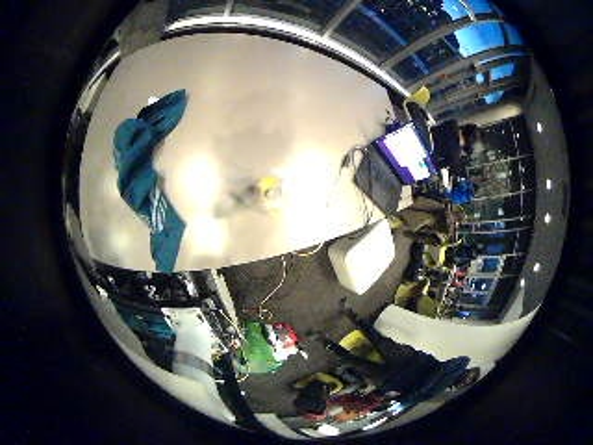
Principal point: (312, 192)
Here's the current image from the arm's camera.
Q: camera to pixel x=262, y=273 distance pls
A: about 0.930 m
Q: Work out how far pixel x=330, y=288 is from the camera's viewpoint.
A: about 1.189 m
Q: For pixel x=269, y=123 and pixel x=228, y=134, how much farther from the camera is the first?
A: about 0.071 m
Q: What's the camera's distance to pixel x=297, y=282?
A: about 1.048 m
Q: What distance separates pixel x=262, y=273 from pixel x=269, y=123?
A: about 1.057 m
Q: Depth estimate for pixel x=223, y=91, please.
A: about 0.355 m
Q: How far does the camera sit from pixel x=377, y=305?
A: about 1.514 m
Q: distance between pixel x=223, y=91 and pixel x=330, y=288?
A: about 1.648 m
